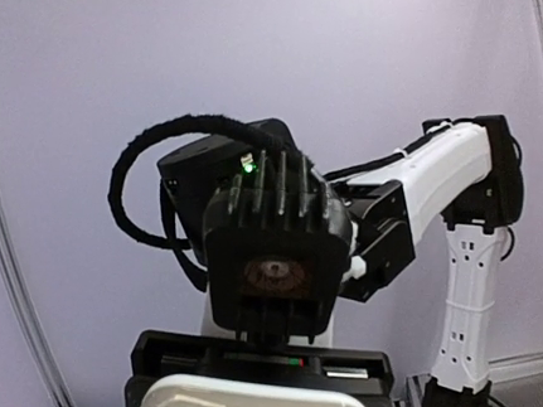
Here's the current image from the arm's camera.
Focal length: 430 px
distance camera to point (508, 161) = 39.5 cm
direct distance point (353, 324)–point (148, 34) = 58.6 cm
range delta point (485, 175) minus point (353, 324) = -29.2 cm
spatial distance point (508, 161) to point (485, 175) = 2.9 cm
